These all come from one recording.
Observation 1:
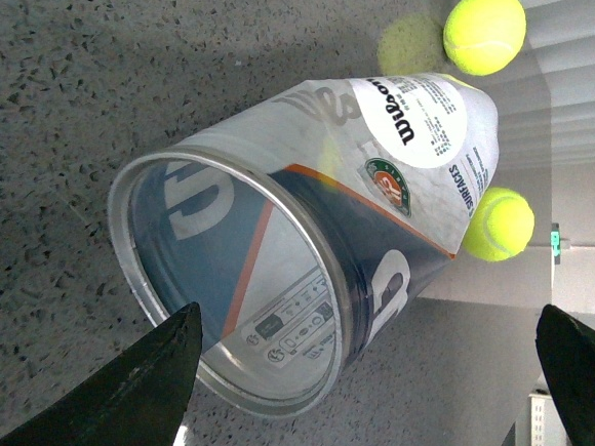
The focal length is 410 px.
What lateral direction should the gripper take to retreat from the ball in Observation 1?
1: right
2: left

2

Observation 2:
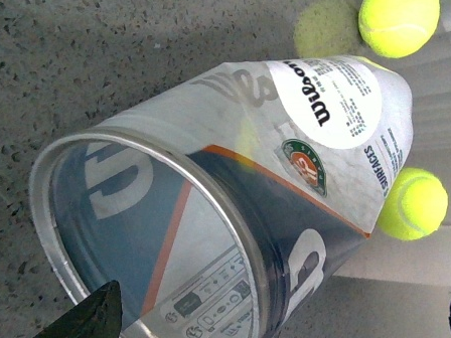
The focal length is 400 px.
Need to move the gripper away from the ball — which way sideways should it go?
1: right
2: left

2

